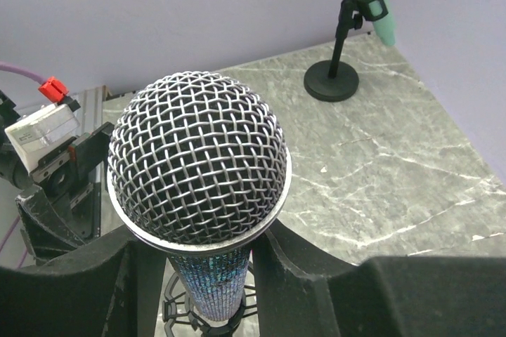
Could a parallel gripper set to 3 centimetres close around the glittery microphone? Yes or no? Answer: No.
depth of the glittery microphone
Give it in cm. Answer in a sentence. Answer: The distance from the camera to the glittery microphone is 7.4 centimetres.
